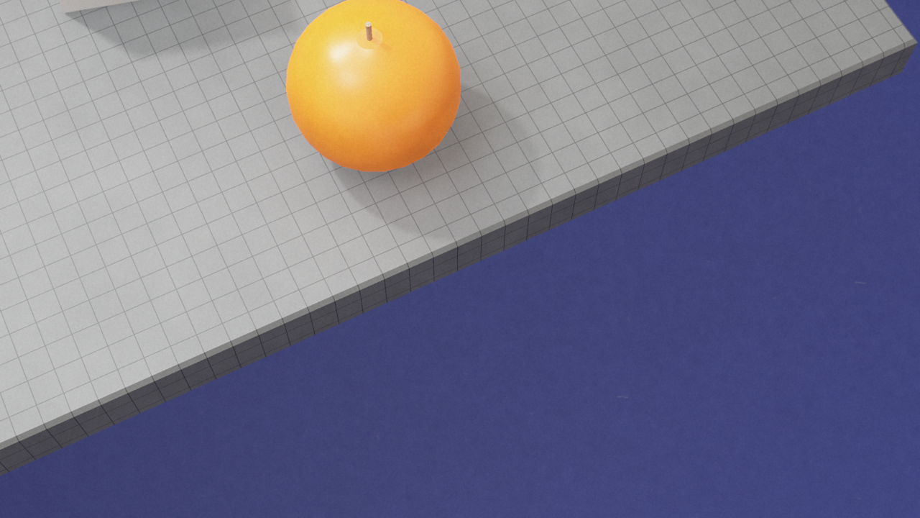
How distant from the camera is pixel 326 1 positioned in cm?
67.0

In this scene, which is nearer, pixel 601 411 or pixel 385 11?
pixel 385 11

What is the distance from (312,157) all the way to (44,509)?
2.754 ft

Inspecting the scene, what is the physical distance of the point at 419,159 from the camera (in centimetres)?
60.6

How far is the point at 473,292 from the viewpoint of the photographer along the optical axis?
1443mm

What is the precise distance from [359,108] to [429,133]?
3.5 cm

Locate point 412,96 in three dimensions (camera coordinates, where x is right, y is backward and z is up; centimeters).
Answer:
(-2.0, -57.4, 6.9)

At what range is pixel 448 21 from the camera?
665mm

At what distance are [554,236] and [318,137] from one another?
90.1cm

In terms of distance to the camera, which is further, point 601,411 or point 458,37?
point 601,411

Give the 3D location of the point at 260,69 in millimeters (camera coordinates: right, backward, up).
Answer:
(-96, -652, 91)

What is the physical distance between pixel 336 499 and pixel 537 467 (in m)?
0.204

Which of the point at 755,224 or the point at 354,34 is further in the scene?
the point at 755,224

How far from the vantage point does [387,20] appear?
58.0cm

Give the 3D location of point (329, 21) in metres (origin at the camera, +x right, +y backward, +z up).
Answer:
(-0.056, -0.584, 0.102)

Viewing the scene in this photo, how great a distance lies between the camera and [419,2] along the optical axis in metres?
0.670

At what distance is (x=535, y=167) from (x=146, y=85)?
190mm

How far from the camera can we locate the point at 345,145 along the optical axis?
58.3cm

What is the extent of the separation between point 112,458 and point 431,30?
0.896m

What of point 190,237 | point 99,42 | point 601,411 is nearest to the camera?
point 190,237

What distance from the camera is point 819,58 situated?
656 mm

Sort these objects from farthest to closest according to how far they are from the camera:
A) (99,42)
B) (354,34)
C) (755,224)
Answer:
(755,224)
(99,42)
(354,34)

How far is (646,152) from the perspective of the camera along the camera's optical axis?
0.633 meters
